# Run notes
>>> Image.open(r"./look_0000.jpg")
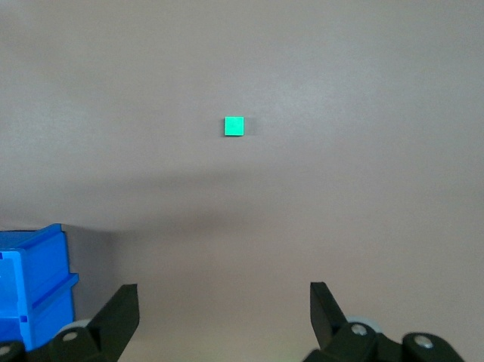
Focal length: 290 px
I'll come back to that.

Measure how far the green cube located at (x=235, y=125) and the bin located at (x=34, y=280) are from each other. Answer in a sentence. Measured in 3D, the distance from the green cube located at (x=235, y=125) to the bin located at (x=34, y=280) is 475 mm.
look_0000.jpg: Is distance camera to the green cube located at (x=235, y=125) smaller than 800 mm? yep
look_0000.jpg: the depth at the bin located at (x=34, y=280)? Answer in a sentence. The camera is separated from the bin located at (x=34, y=280) by 539 mm.
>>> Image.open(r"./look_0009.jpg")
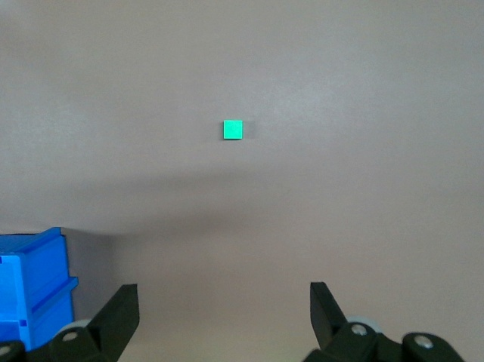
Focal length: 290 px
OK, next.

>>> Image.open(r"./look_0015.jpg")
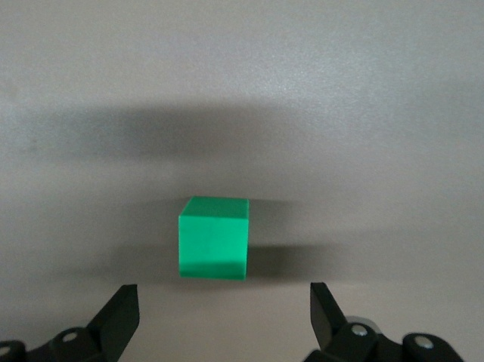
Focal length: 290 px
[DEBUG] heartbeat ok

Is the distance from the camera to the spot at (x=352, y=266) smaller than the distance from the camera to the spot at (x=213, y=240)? nope
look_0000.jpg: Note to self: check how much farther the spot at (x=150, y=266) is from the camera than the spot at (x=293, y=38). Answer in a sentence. Compared with the spot at (x=293, y=38), the spot at (x=150, y=266) is farther from the lens by 94 mm.
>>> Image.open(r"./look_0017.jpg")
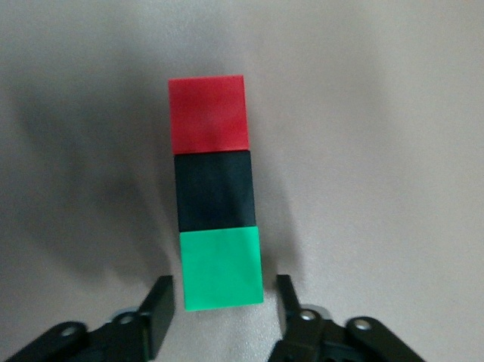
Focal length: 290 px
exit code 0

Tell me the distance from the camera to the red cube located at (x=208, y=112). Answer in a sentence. The estimated depth of the red cube located at (x=208, y=112) from the camera is 125 mm.
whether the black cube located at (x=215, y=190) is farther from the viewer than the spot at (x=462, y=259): nope
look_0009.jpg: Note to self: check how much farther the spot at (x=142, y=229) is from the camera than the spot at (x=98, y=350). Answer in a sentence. With the spot at (x=98, y=350) set to zero depth, the spot at (x=142, y=229) sits at 537 mm.
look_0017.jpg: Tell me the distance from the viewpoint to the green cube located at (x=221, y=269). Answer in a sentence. The picture puts the green cube located at (x=221, y=269) at a depth of 124 mm.
